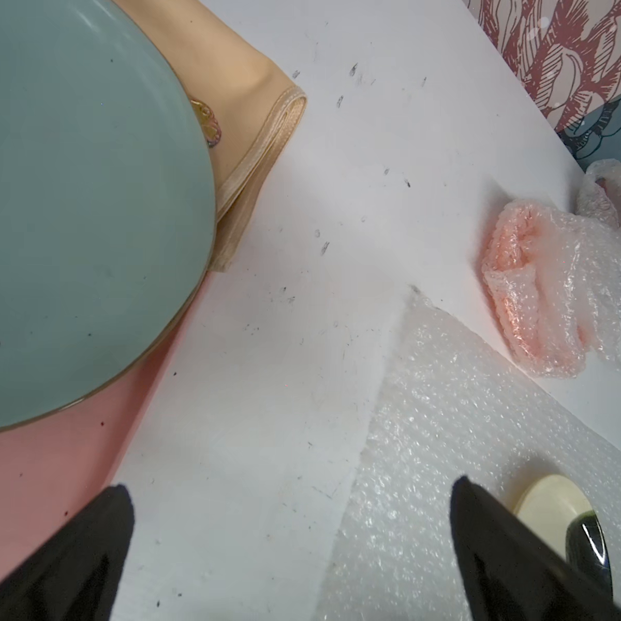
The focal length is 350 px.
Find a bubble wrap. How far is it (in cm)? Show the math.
Pixel: (556, 275)
Endpoints: (542, 374), (563, 212)
Apparent size = √((563 − 542)² + (374 − 212)²) = 163 px
Real size ≈ 13.7 cm
Distance = focal length × real size / apparent size = 350 × 13.7 / 163 = 29.4 cm
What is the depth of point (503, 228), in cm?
31.2
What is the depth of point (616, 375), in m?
0.409
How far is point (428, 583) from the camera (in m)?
0.232
